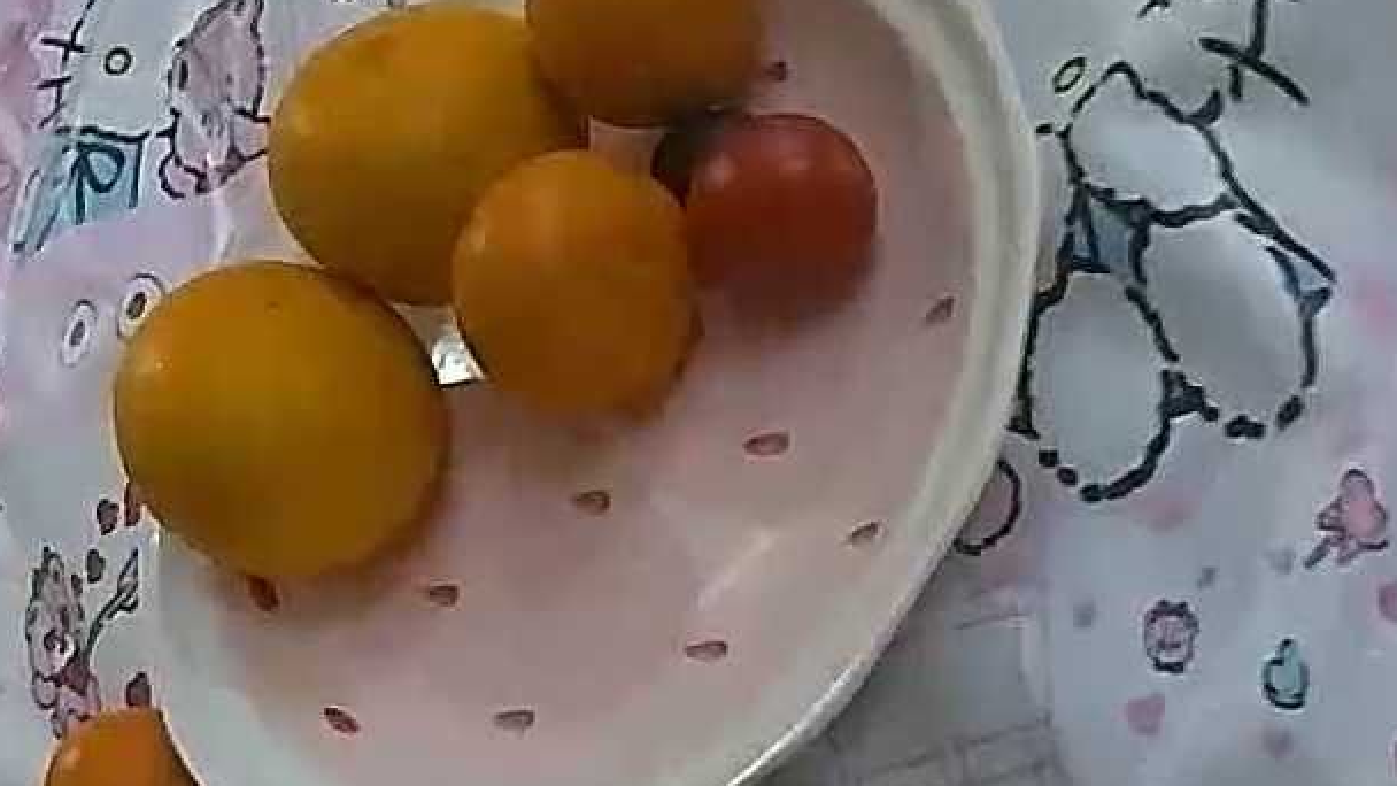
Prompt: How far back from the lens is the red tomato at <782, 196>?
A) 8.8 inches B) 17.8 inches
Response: A) 8.8 inches

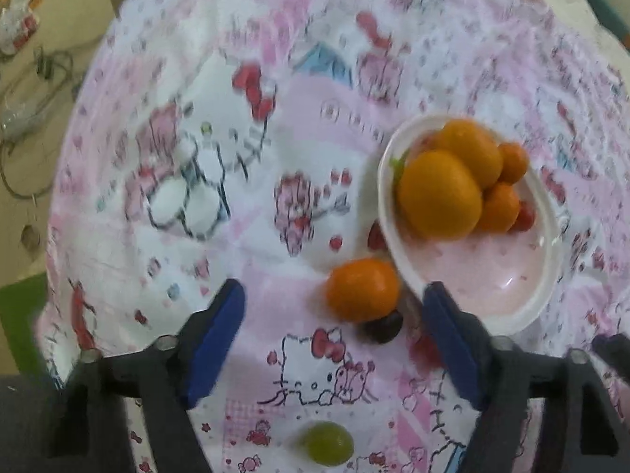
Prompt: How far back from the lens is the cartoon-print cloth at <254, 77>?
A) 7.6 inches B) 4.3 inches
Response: A) 7.6 inches

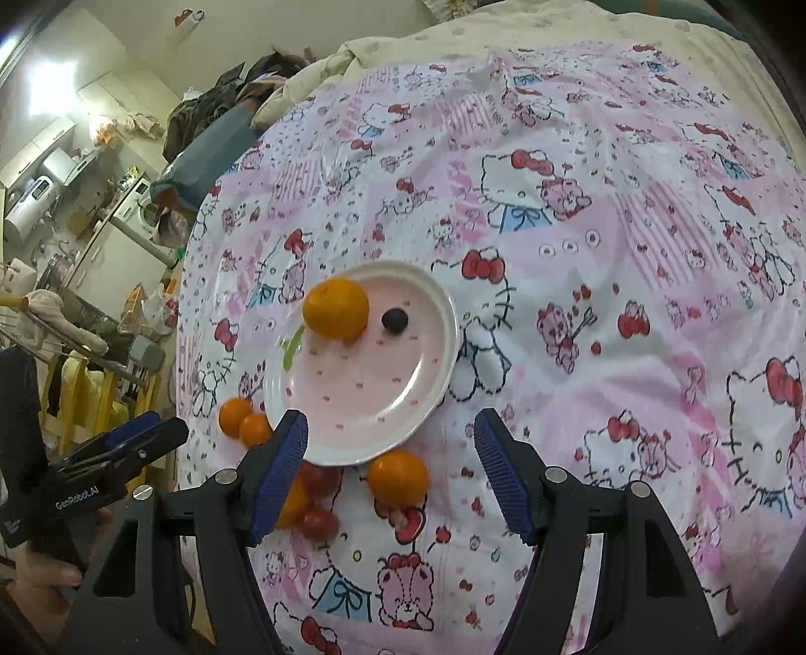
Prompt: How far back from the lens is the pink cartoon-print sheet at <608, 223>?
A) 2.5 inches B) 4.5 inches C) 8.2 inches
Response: C) 8.2 inches

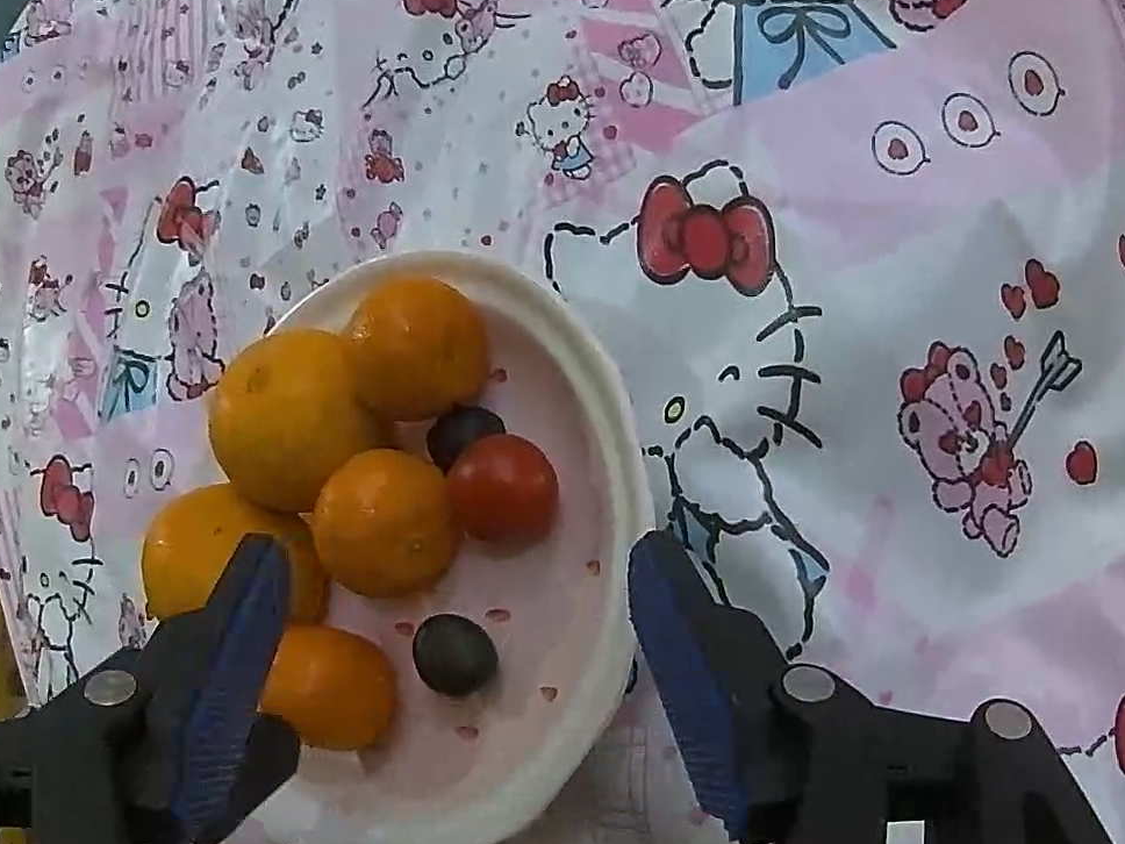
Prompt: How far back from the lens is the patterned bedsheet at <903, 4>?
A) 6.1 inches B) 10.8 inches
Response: A) 6.1 inches

